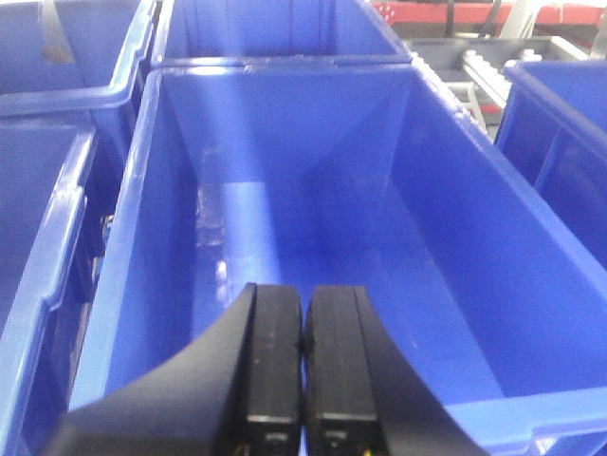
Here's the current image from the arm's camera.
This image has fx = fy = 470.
What is the distance between the point at 553,424 and the point at 98,29, measured point to point? Give it in meters. Answer: 0.750
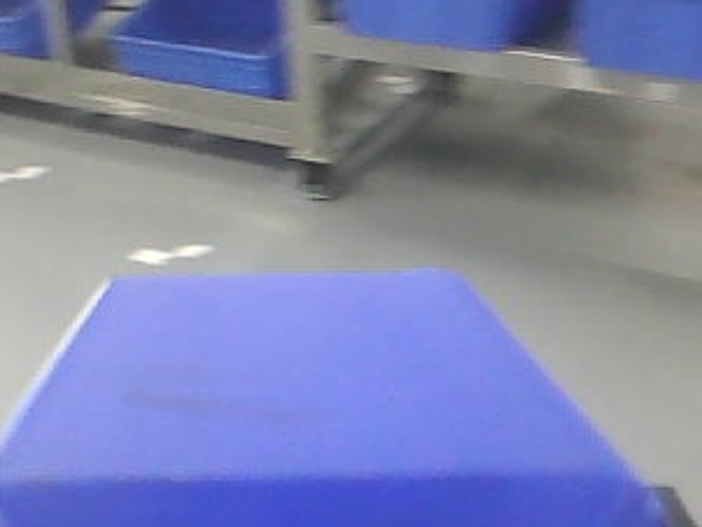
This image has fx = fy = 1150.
What is the distance between the point at 654,232 and the point at 381,369, measured point to point? Give it in meters. Answer: 2.236
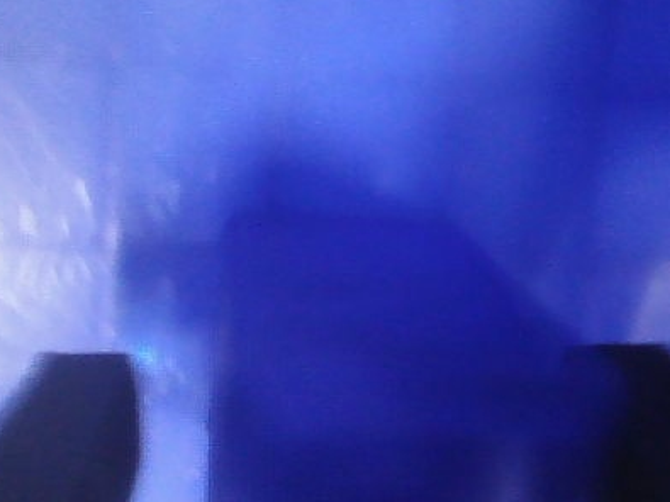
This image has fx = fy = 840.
What is the distance between the point at 589,263 and the point at 145,55, measured point to point? Give it in meters. Answer: 0.097
